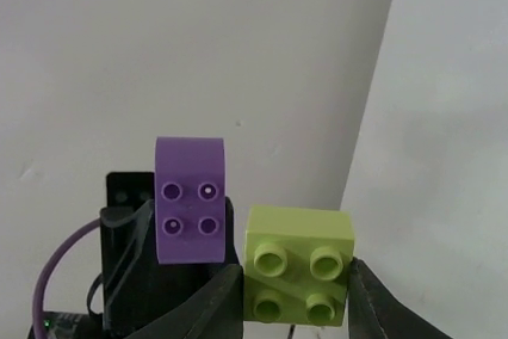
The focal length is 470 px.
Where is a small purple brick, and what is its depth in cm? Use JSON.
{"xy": [190, 165], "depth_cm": 22.1}
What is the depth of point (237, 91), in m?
0.70
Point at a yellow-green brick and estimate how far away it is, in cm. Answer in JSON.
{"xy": [299, 248], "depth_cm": 13.5}
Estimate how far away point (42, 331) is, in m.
0.34
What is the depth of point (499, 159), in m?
0.36
